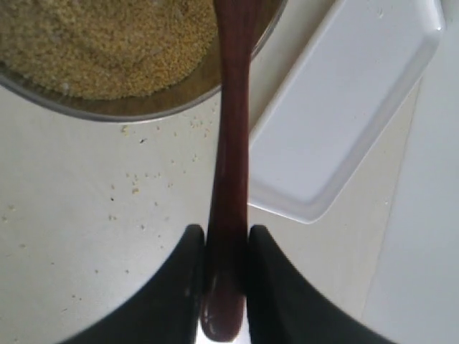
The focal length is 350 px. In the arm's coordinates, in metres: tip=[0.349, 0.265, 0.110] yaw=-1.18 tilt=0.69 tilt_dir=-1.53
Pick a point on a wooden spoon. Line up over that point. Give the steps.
Wooden spoon: at (222, 309)
Spot straight below the gripper: (96, 119)
Error right in the picture ≈ -0.013 m (as if seen from straight overhead; perspective puts the point's pixel right of the landing spot)
Error up in the picture ≈ -0.002 m
Picture right, in the arm's axes = (cos(yaw), sin(yaw)) = (cos(-1.18), sin(-1.18)) = (0.381, -0.925)
Picture up, in the arm's axes = (-sin(yaw), cos(yaw)) = (0.925, 0.381)
Move = error right × picture right + error up × picture up = -0.013 × (0.381, -0.925) + (-0.002) × (0.925, 0.381) = (-0.007, 0.011) m
Goal = tip + move = (0.349, 0.265) + (-0.007, 0.011) = (0.342, 0.276) m
Distance to move = √((-0.007)² + 0.011²) = 0.013 m
Lined up already (within 0.02 m)? 0.013 < 0.02, so yes
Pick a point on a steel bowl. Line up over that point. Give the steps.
Steel bowl: at (201, 84)
Spot straight below the gripper: (96, 119)
Error right in the picture ≈ 0.030 m
Error up in the picture ≈ 0.034 m
Picture right, in the arm's axes = (cos(yaw), sin(yaw)) = (cos(-1.18), sin(-1.18)) = (0.381, -0.925)
Picture up, in the arm's axes = (-sin(yaw), cos(yaw)) = (0.925, 0.381)
Move = error right × picture right + error up × picture up = 0.030 × (0.381, -0.925) + 0.034 × (0.925, 0.381) = (0.043, -0.015) m
Goal = tip + move = (0.349, 0.265) + (0.043, -0.015) = (0.392, 0.250) m
Distance to move = √(0.043² + (-0.015)²) = 0.046 m
Lined up already (within 0.02 m)? 0.046 ≥ 0.02, so no
